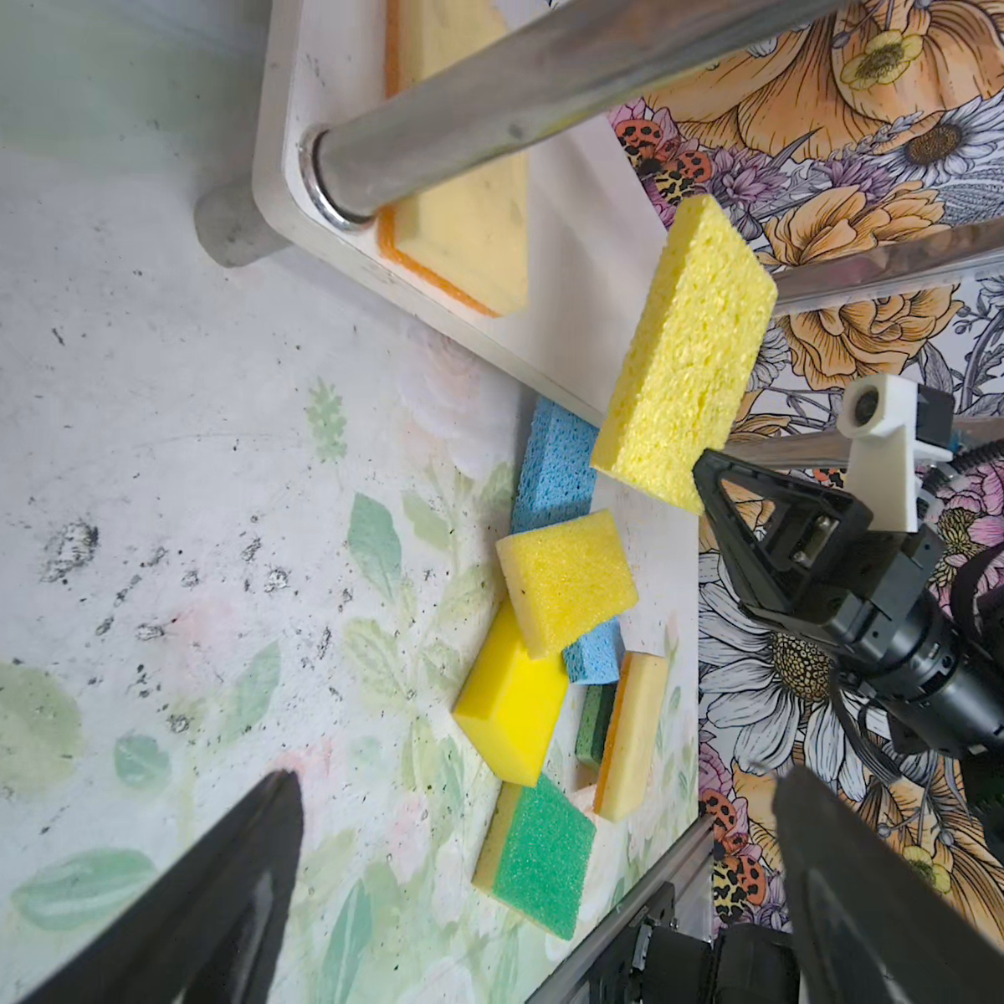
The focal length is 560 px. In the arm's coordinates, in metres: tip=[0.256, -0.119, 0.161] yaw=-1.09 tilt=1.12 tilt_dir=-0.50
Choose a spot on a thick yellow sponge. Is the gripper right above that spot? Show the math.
Thick yellow sponge: at (709, 301)
Going straight down, the gripper lands at: (103, 675)
Gap right in the image ≈ 0.172 m
Gap up in the image ≈ 0.138 m
Image right, in the arm's axes = (cos(yaw), sin(yaw)) = (cos(-1.09), sin(-1.09)) = (0.462, -0.887)
Image up, in the arm's axes = (-sin(yaw), cos(yaw)) = (0.887, 0.462)
Move = gap right × image right + gap up × image up = 0.172 × (0.462, -0.887) + 0.138 × (0.887, 0.462) = (0.202, -0.089) m
Target = tip + move = (0.256, -0.119) + (0.202, -0.089) = (0.458, -0.208) m
Length of the move = √(0.202² + (-0.089)²) = 0.221 m
Lined up (within 0.02 m)? 0.221 ≥ 0.02, so no
